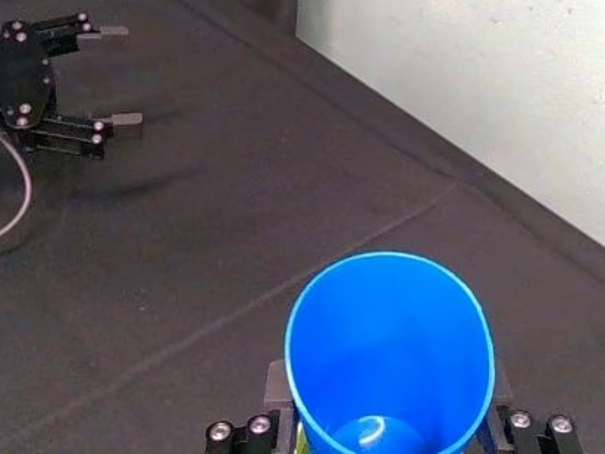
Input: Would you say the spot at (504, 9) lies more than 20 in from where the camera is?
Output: yes
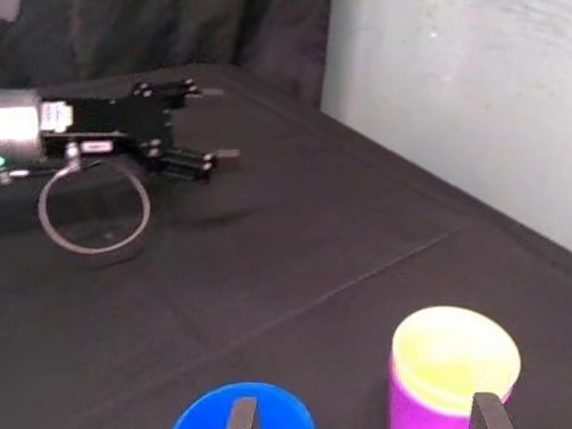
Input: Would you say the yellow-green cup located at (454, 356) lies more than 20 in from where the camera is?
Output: no
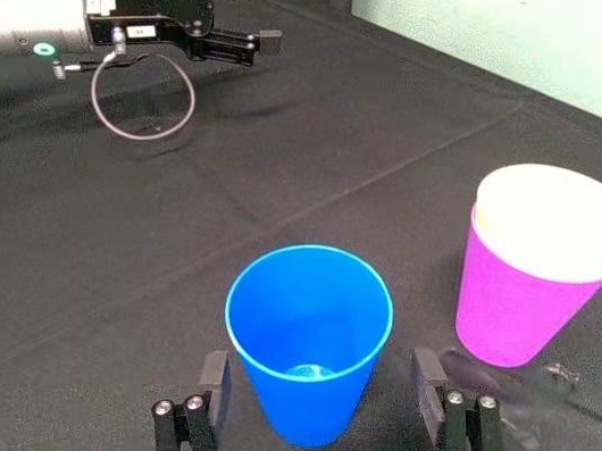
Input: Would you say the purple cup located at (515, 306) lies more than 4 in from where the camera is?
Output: yes
